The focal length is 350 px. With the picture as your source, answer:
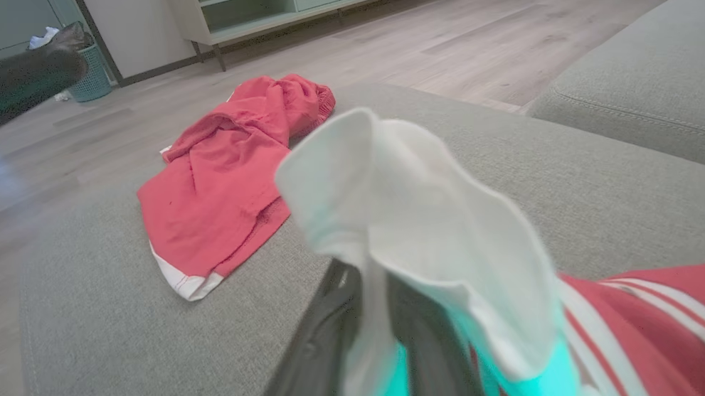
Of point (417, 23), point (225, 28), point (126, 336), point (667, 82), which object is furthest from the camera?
point (417, 23)

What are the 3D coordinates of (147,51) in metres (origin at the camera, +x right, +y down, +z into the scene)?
(-1.128, -0.807, 2.010)

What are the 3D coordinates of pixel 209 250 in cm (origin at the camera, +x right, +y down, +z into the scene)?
(-10.1, 3.8, 25.2)

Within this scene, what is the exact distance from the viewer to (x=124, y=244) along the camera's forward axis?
0.968ft

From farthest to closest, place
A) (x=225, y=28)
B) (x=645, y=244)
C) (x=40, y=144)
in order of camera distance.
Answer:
1. (x=225, y=28)
2. (x=40, y=144)
3. (x=645, y=244)

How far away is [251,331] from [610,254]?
0.690 ft

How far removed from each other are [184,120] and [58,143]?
587mm

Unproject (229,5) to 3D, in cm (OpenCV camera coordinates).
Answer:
(-67.2, -105.5, 199.5)

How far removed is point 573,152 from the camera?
0.961 ft

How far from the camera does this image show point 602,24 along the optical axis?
1.809m

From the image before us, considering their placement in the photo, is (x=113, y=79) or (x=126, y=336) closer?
(x=126, y=336)

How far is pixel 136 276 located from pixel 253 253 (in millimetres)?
92

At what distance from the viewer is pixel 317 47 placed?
2093 mm

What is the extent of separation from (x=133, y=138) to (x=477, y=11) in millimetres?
2163

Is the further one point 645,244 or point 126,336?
point 126,336

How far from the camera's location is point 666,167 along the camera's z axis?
259mm

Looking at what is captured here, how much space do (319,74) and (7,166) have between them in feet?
4.494

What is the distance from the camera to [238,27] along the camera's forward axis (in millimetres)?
1987

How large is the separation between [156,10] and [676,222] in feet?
7.821

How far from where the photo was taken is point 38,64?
9.5 cm

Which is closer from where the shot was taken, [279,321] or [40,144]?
[279,321]

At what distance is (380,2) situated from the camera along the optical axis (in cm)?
294.2

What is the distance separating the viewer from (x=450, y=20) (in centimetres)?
222.7
